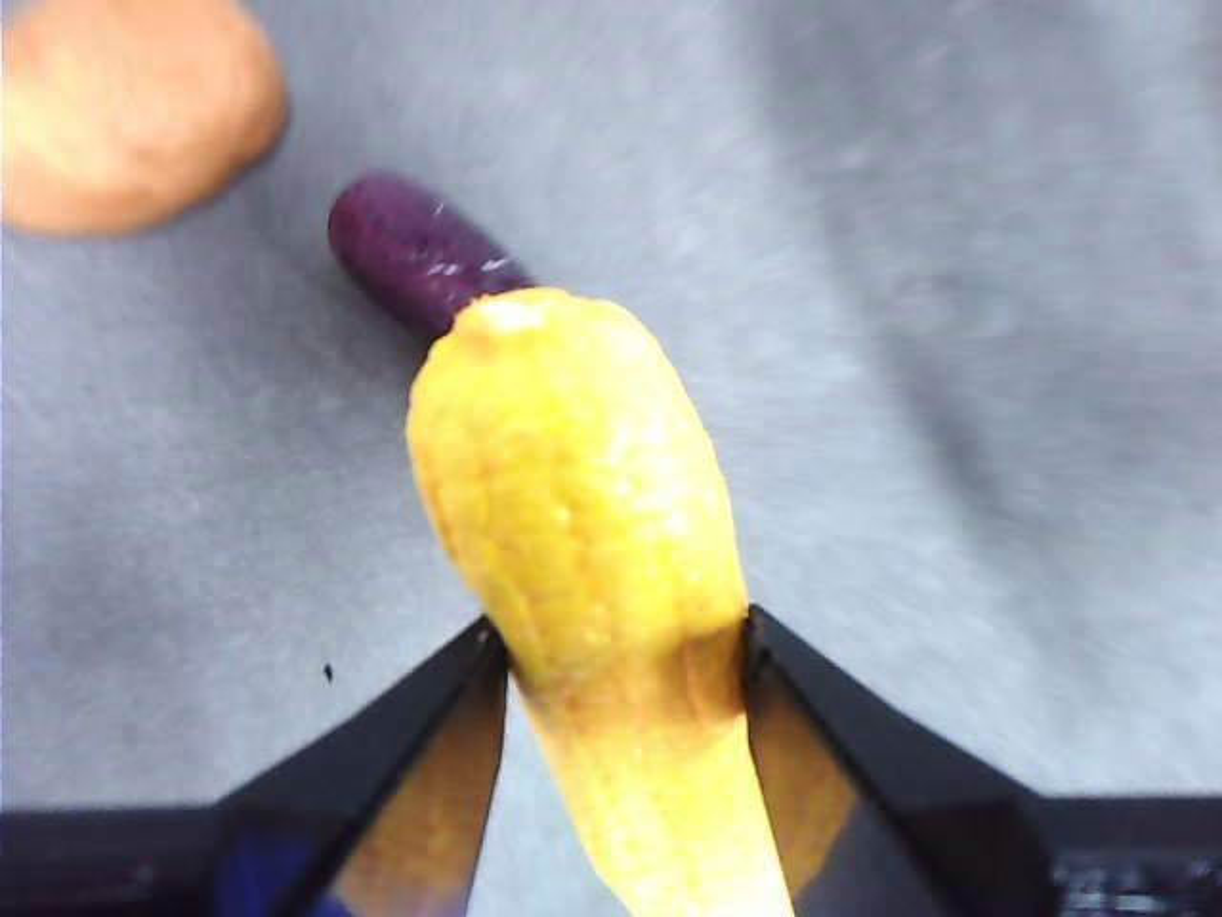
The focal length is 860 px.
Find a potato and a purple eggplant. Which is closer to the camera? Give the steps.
Potato: at (142, 104), depth: about 23.3 cm
Purple eggplant: at (417, 256), depth: about 26.6 cm
Comparison: 23.3 < 26.6
Answer: potato
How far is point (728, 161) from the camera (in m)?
0.361
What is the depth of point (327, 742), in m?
0.099
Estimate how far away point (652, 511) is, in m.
0.121
